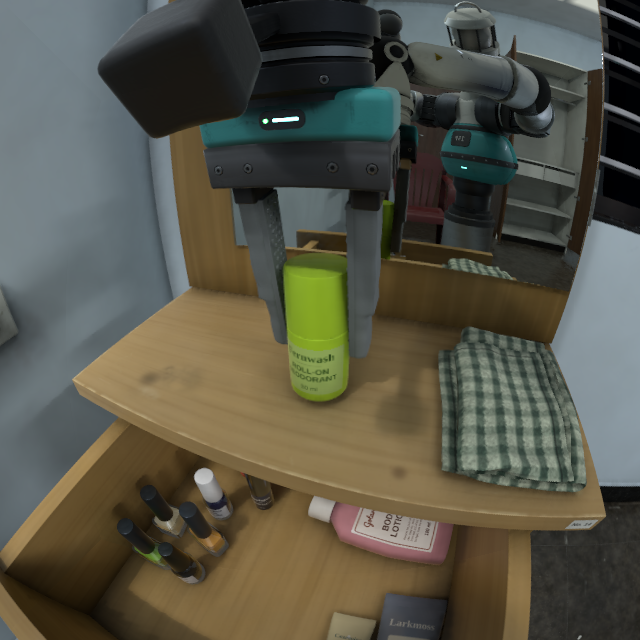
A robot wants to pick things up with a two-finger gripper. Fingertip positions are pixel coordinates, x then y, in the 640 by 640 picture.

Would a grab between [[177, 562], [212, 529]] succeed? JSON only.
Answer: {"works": false, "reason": "slips"}

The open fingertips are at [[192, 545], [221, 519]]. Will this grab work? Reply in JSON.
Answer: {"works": true}

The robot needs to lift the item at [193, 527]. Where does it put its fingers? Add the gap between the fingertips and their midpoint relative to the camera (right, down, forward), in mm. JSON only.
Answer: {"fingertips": [[187, 542], [216, 512]], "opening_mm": 39, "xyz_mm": [-102, 179, 227]}

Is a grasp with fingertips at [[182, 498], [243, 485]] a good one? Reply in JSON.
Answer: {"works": true}

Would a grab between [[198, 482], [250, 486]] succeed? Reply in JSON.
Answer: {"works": false, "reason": "blocked"}

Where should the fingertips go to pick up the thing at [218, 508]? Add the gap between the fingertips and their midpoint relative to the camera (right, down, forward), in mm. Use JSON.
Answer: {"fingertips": [[187, 490], [238, 497]], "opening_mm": 53, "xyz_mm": [-102, 164, 264]}

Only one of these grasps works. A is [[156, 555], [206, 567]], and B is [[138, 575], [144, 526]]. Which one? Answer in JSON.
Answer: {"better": "A", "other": "misses"}

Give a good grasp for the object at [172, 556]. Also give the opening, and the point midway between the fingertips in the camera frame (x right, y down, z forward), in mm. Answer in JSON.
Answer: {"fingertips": [[167, 579], [196, 547]], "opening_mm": 41, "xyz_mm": [-115, 203, 199]}

